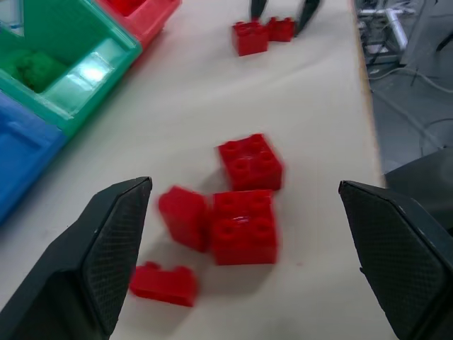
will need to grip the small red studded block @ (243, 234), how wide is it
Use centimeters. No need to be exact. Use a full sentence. The real width of the small red studded block @ (243, 234) is roughly 3 cm.
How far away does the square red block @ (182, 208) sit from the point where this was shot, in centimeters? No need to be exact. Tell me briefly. The depth of the square red block @ (182, 208) is 14 cm.
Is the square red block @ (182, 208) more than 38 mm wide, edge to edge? no
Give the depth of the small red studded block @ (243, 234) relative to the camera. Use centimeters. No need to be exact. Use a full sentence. Along the camera's viewing axis, the small red studded block @ (243, 234) is 13 cm out.
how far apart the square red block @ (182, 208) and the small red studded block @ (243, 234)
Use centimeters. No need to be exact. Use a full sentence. distance from the square red block @ (182, 208) to the small red studded block @ (243, 234) is roughly 3 cm
